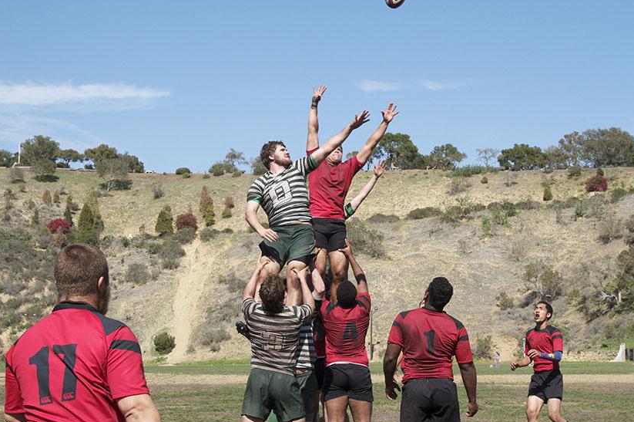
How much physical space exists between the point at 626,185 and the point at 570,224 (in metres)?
12.0

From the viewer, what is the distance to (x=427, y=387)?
8.59 meters

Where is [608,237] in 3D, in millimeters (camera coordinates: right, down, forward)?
(22501, 2019, 61672)

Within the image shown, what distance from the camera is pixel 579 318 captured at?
52.0m

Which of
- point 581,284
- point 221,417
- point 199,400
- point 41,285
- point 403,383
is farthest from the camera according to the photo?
point 41,285

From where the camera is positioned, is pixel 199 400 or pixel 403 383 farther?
pixel 199 400

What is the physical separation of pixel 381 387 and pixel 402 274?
3831cm

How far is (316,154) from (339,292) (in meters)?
1.79

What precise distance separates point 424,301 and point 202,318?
52.1 meters

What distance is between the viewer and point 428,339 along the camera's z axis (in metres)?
8.71

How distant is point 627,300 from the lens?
51.0 meters

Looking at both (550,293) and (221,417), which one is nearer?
(221,417)

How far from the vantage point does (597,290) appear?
52.8m

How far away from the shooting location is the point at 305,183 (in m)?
9.98

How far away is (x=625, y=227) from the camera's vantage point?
2382 inches

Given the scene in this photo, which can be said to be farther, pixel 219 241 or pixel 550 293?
pixel 219 241

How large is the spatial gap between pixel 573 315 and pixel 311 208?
44.9 m

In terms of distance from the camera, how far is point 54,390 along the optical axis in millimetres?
4238

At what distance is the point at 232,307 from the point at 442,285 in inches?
2049

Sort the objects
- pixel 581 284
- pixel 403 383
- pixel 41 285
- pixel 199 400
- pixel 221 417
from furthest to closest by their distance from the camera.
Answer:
pixel 41 285, pixel 581 284, pixel 199 400, pixel 221 417, pixel 403 383

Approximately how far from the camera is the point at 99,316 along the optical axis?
4.37m

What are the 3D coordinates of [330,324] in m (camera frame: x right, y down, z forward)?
(0.18, 1.46, 10.32)

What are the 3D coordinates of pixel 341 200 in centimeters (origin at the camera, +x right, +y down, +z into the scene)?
(36, -15, 1177)
